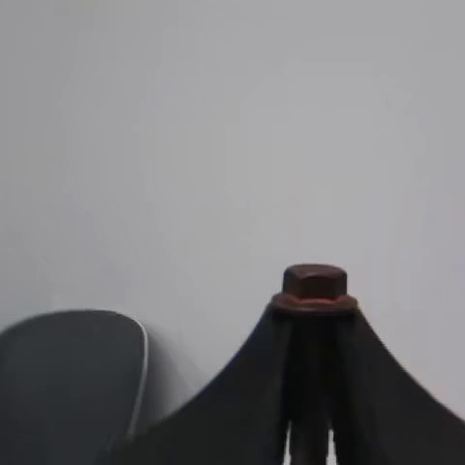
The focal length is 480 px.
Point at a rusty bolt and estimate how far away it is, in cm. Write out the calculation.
Location: (314, 283)
Edges: (283, 281), (347, 281)
Size in the image = 347 - 283 = 64 px
Physical size ≈ 1.5 cm
Distance from the camera = focal length * physical size / size in the image = 480 * 1.5 / 64 = 11.2 cm
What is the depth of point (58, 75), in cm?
100.3
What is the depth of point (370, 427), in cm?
6.8
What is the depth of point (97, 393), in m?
0.907
